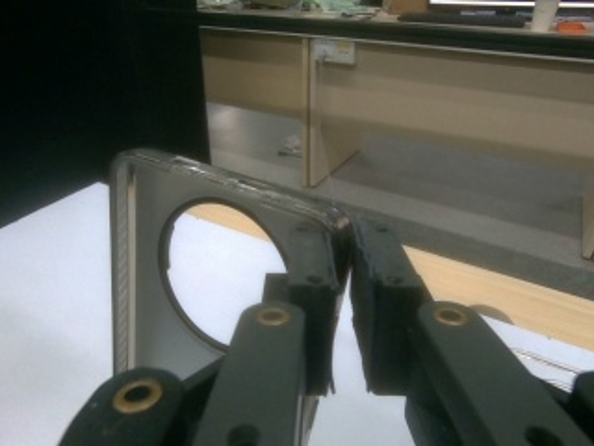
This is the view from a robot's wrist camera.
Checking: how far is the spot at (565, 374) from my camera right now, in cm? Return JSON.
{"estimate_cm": 30.7}
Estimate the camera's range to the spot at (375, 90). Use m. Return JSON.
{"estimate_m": 1.584}
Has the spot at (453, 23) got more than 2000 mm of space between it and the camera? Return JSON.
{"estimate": false}
